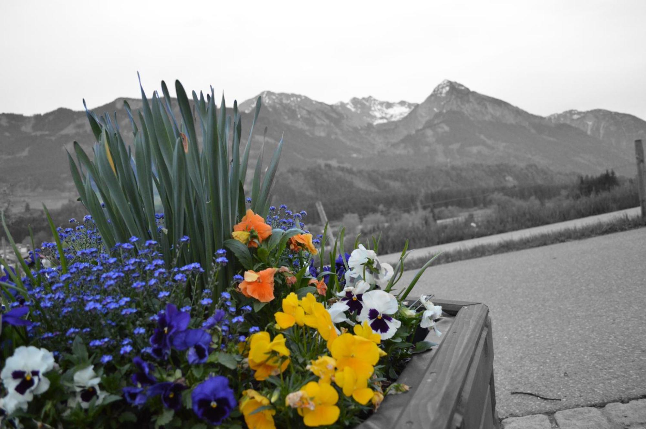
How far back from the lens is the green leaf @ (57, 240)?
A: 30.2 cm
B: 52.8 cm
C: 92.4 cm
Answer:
C
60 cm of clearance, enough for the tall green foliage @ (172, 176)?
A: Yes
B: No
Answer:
A
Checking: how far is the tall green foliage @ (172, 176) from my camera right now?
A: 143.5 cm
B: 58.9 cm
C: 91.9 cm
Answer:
C
